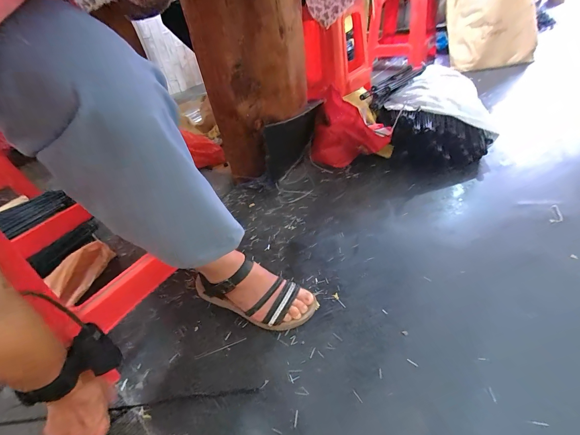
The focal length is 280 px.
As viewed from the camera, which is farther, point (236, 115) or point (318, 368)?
point (236, 115)

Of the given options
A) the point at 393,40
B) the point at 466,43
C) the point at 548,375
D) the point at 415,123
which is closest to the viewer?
the point at 548,375

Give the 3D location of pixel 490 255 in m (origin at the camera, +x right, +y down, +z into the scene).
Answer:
(0.511, 0.098, 0.725)

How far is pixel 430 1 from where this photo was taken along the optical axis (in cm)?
166.6

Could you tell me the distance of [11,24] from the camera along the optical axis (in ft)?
0.55

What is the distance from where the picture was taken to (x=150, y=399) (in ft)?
1.56

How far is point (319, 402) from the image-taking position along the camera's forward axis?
438mm

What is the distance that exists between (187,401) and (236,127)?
0.68m

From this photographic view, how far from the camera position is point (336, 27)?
3.567 feet

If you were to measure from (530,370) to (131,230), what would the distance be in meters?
0.87

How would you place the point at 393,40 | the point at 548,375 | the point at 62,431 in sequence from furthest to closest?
1. the point at 393,40
2. the point at 548,375
3. the point at 62,431

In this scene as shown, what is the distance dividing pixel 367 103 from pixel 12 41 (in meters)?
1.00

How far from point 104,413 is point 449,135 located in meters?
1.05

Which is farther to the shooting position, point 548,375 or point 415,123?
point 415,123

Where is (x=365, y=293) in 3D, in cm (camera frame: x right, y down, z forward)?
(16.8, 16.9, 63.1)

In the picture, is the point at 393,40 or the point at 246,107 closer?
the point at 246,107

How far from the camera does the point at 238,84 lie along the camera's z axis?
770 mm

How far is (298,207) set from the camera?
0.88 m

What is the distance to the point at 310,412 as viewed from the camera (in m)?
0.43

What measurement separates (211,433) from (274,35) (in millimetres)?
834

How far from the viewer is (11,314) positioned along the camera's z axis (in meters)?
0.26

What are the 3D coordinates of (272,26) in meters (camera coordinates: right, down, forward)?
(-0.043, -0.473, 0.704)

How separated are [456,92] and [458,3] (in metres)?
0.82
